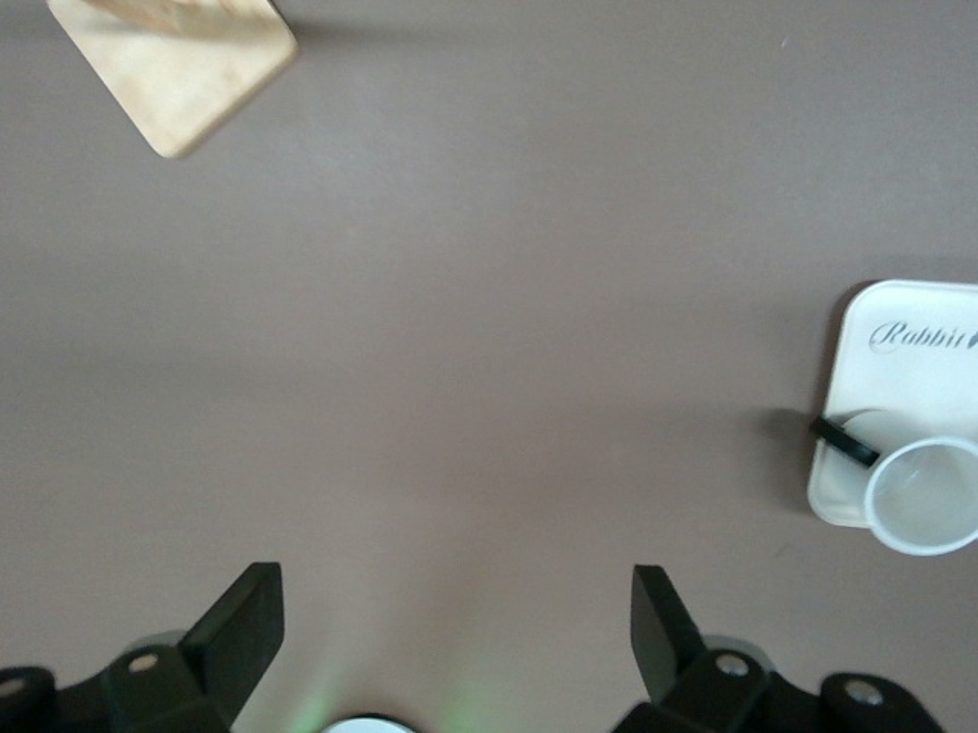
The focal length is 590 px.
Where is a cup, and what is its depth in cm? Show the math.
Pixel: (914, 477)
Edges: (893, 413), (893, 548)
Size in pixels = 548 - 413 = 135 px
Physical size ≈ 11.4 cm
Depth = focal length · physical size / size in pixels = 590 · 11.4 / 135 = 49.8 cm
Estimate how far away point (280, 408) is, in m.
0.576
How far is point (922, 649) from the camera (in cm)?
56.4
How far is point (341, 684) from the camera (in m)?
0.647
